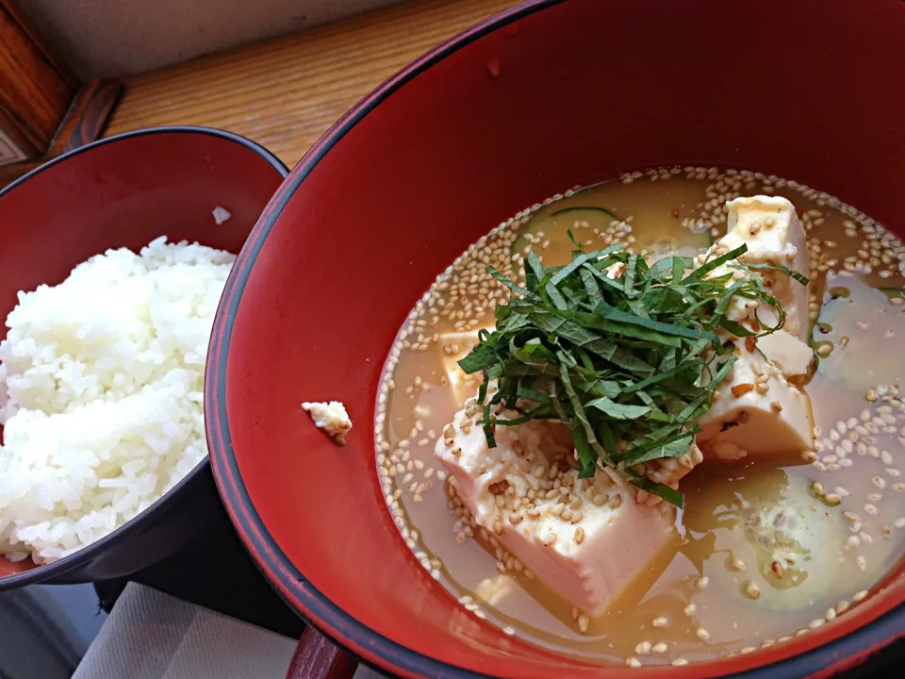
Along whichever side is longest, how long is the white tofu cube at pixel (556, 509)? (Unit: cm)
4.6
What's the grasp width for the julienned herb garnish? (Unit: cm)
5.2
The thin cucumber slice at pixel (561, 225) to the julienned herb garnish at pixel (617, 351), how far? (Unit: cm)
6.2
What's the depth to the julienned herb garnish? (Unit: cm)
22.2
